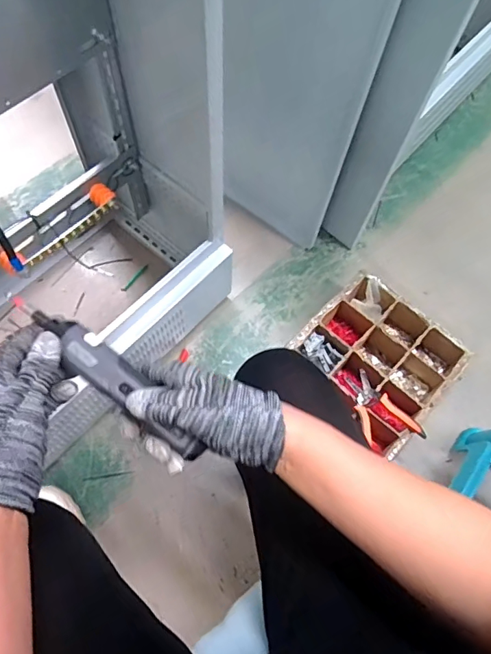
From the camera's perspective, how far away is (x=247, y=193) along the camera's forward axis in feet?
3.43

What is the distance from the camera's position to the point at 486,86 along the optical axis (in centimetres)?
134.9

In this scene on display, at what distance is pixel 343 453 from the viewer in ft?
1.16

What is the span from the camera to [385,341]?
0.95 meters

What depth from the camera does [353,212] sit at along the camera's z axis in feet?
3.43

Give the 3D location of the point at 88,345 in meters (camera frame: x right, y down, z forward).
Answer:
(-0.127, 0.015, 0.382)

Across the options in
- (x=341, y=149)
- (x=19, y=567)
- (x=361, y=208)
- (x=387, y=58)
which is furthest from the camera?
(x=361, y=208)

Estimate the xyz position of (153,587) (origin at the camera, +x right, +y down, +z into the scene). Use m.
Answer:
(-0.159, 0.452, 0.820)

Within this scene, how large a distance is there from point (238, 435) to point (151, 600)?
2.036 ft

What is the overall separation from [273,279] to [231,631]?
0.69 metres

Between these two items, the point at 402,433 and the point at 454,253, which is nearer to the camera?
the point at 402,433

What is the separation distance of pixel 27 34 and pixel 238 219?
0.57 m

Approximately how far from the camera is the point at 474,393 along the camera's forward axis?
3.228 ft

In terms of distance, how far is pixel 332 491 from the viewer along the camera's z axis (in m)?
0.36

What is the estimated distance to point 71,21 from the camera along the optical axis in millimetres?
625

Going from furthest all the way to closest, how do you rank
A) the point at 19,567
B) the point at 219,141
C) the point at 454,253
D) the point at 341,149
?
the point at 454,253
the point at 341,149
the point at 219,141
the point at 19,567

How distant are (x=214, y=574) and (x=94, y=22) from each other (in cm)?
87.4

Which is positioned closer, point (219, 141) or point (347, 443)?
point (347, 443)

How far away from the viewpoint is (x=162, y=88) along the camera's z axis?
0.72 metres

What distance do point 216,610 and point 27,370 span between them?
2.103ft

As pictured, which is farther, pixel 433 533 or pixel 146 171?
pixel 146 171

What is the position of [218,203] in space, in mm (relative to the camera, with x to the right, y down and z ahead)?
(-44, -203, 784)

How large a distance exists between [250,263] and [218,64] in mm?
585
